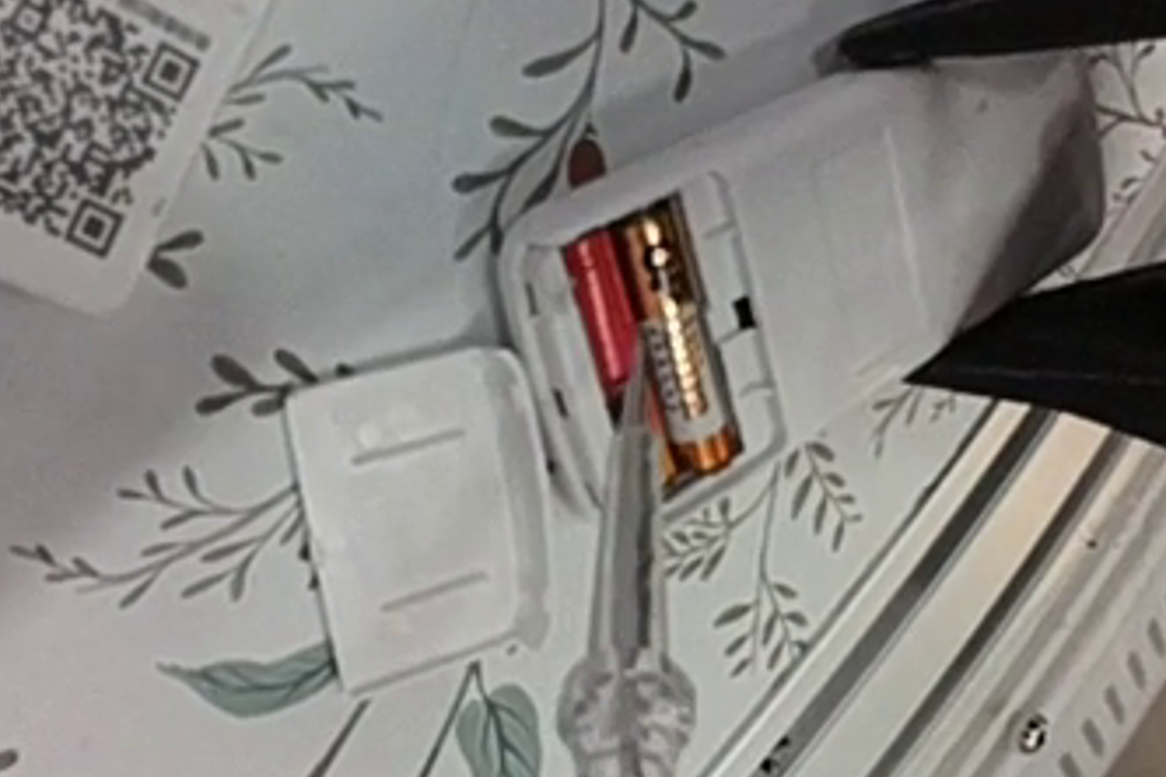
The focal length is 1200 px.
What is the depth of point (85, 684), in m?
0.150
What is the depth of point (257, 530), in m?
0.162
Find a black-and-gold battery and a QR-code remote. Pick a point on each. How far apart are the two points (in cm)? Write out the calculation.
Black-and-gold battery: pixel (660, 253), depth ≈ 17.5 cm
QR-code remote: pixel (68, 85), depth ≈ 12.1 cm
Gap across the image ≈ 6.9 cm
Depth gap = 17.5 − 12.1 = 5.4 cm
Total distance = √(gap across the image² + depth gap²) = √(6.9² + 5.4²) = 8.8 cm
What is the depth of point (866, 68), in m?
0.196
